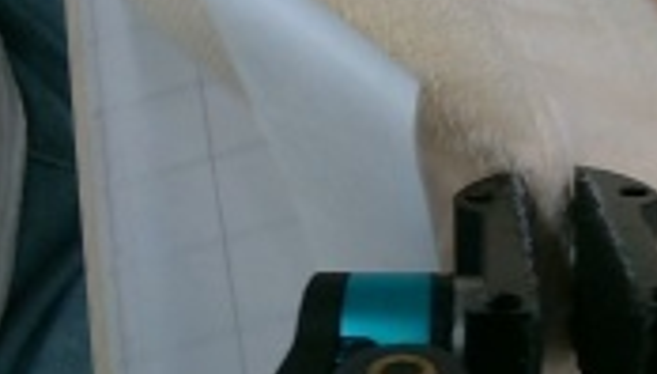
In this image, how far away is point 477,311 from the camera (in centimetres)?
7.5

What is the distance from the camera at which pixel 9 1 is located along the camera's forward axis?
32.1 cm

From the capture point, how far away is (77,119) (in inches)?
7.61

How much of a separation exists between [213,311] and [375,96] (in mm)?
70

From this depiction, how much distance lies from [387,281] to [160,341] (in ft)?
0.293

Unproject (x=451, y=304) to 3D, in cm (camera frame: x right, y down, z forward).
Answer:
(1.3, 1.2, 8.3)

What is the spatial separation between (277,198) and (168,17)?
4.5 centimetres

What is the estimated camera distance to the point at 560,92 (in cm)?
14.7

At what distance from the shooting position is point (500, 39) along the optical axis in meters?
0.152

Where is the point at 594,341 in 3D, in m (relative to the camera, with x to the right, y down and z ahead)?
(0.031, 0.018, 0.092)

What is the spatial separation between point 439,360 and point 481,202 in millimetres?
34

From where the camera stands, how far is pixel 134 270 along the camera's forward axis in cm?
17.4

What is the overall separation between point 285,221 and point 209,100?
1.38 inches

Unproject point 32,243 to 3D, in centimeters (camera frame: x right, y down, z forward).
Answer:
(-9.4, 1.9, 28.2)

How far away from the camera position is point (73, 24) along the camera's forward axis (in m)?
0.206

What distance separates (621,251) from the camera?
8.4 cm

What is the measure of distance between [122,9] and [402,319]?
0.143 m

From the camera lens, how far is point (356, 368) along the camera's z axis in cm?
7.0
